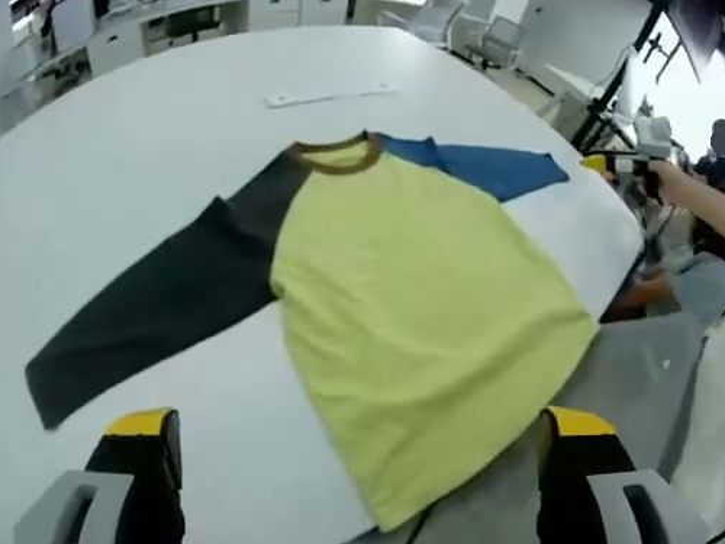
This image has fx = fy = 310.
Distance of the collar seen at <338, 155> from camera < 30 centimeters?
No.

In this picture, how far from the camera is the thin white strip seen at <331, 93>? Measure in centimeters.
About 52.3 centimeters from the camera.

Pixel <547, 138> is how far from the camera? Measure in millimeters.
I'd estimate 638 millimeters.

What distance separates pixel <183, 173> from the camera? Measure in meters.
0.353 meters, roughly.

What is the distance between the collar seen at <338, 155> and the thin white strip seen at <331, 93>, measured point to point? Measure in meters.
I get 0.218 meters.

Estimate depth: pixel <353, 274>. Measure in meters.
The depth is 0.310 meters.

